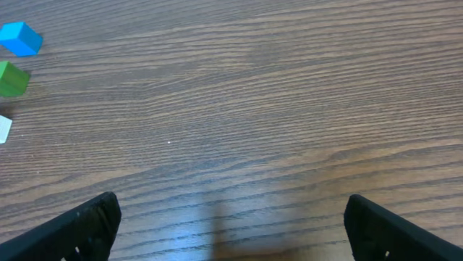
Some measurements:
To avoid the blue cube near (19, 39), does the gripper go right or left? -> right
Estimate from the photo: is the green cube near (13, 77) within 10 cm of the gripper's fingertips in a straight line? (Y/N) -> N
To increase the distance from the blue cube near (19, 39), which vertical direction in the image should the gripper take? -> down
